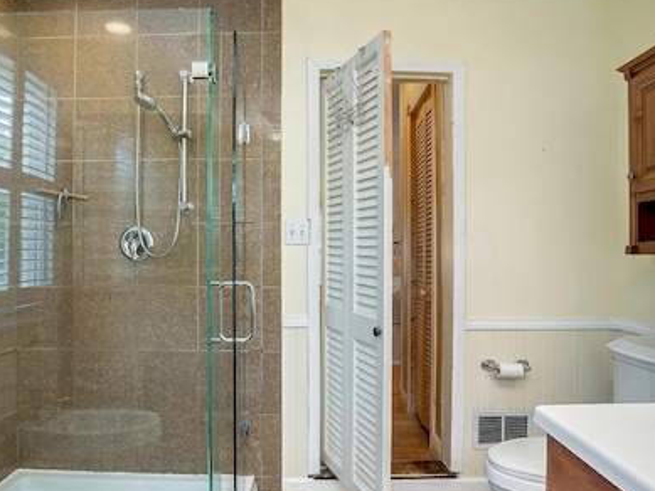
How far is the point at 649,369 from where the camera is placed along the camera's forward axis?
1.57 metres

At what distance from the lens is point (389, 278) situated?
1.65 meters

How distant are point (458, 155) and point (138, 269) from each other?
153 centimetres

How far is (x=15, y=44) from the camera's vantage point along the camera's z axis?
5.74 feet

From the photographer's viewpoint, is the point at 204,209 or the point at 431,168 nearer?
the point at 204,209

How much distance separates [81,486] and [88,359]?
0.52m

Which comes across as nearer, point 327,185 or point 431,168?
point 327,185

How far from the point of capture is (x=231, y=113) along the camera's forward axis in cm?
190

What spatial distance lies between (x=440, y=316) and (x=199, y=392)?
4.32 ft

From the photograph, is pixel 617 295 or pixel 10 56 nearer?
pixel 10 56

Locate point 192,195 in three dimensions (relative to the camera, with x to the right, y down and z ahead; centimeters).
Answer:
(-56, -20, 180)

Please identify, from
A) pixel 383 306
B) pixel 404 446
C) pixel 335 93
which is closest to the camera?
pixel 383 306

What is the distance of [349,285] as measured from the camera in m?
1.85

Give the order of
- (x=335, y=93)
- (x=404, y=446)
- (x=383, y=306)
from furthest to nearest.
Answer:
(x=404, y=446)
(x=335, y=93)
(x=383, y=306)

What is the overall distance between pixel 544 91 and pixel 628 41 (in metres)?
0.41

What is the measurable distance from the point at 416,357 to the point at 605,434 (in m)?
2.46

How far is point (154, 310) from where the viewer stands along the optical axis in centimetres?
187

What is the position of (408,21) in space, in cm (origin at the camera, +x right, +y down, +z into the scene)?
(37, -104, 213)

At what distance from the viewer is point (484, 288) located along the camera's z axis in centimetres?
210

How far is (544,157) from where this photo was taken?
6.96 ft

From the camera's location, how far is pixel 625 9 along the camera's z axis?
212 centimetres

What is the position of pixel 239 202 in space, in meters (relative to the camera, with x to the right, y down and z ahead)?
(-0.40, -0.19, 2.01)

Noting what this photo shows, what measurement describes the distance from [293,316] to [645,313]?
1533 millimetres
